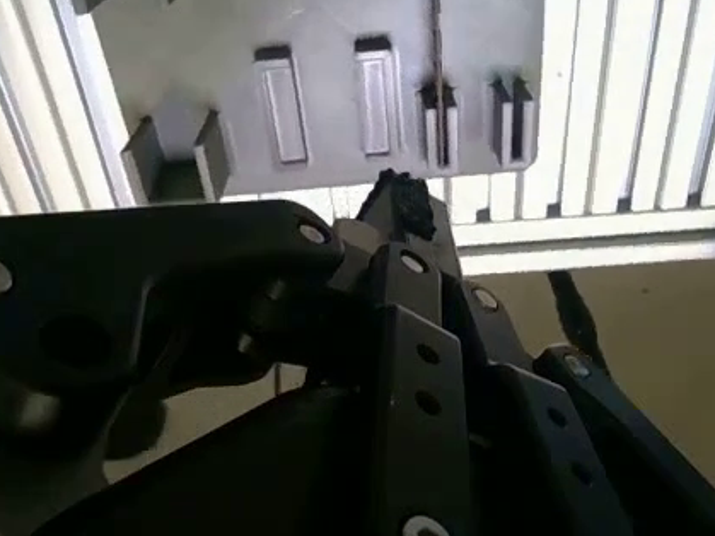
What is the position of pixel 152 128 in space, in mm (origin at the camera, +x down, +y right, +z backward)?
(-68, -100, -333)

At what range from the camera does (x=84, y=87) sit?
0.332m

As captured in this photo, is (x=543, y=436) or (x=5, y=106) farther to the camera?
(x=5, y=106)

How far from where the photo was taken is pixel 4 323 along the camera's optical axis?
0.068m

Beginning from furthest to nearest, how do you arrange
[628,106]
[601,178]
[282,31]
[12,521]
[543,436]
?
[601,178]
[628,106]
[282,31]
[543,436]
[12,521]

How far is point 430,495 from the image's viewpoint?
6.9 centimetres

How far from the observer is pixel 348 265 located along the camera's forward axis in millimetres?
117

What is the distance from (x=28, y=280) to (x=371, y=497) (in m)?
0.043

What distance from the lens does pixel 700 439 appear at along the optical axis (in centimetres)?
156.1

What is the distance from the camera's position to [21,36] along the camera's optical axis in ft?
1.038

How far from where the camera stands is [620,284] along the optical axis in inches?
51.35

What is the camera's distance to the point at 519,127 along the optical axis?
1.038 feet

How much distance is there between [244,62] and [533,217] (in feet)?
0.582

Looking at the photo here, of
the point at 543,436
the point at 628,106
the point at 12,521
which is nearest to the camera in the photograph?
the point at 12,521

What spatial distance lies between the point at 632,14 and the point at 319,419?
0.982ft

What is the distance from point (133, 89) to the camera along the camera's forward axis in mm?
326

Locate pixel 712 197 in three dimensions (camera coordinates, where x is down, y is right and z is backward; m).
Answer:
(-0.039, 0.198, -0.366)

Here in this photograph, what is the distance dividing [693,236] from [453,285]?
0.316 m

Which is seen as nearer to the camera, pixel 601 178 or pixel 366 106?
pixel 366 106

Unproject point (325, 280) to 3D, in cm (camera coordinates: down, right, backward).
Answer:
(0.2, -0.5, -10.8)

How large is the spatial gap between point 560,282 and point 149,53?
1.889ft

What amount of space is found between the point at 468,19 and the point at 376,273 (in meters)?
0.227
